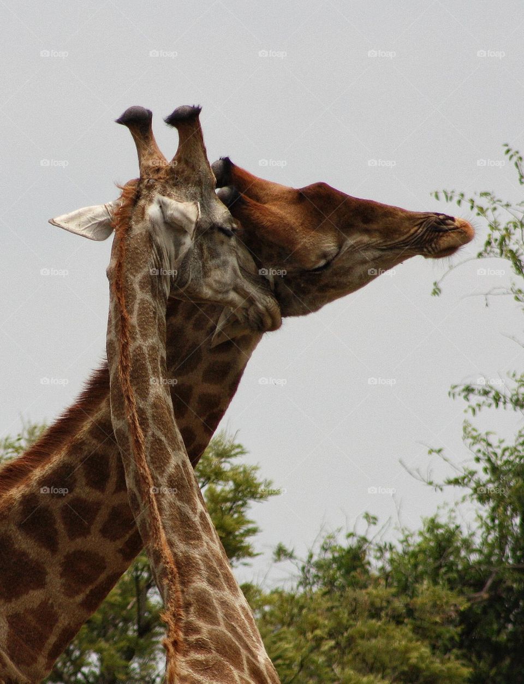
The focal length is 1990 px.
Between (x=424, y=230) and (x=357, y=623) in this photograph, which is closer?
(x=424, y=230)

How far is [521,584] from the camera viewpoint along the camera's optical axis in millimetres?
22500

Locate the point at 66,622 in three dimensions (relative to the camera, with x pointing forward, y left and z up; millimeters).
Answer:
(7996, 788, -1130)

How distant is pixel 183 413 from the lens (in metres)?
8.97

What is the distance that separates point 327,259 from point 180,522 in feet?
9.27

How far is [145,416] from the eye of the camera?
6922mm

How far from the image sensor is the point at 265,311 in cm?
886

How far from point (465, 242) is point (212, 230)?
1441 mm

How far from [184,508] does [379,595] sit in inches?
571

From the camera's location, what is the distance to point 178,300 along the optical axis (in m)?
9.13

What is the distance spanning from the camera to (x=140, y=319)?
7.27 meters

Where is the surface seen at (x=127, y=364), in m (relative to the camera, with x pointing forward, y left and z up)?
(7.05, 0.48, -0.08)

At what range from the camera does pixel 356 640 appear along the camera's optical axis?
63.8 feet

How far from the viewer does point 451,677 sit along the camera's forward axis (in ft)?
65.5

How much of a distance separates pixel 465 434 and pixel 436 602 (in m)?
1.90

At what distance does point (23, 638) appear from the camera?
304 inches

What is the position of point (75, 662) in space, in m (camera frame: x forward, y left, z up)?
(15.75, 1.48, -2.54)

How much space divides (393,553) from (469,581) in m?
0.96

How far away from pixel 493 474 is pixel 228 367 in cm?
1342

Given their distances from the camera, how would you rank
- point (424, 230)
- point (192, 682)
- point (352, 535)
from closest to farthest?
point (192, 682) < point (424, 230) < point (352, 535)

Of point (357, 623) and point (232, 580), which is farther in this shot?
point (357, 623)

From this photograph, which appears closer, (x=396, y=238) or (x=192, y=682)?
(x=192, y=682)

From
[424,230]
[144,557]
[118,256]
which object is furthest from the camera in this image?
[144,557]
